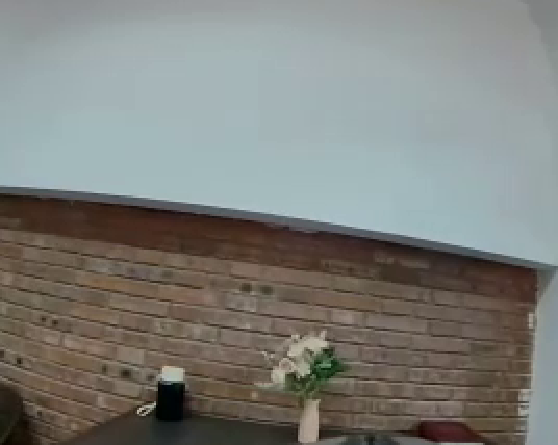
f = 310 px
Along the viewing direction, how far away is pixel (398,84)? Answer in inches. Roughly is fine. 45in
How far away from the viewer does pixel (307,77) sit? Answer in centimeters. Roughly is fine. 118cm
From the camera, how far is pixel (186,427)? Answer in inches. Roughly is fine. 32in
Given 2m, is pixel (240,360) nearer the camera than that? yes
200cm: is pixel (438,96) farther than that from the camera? no
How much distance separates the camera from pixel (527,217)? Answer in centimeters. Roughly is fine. 94cm
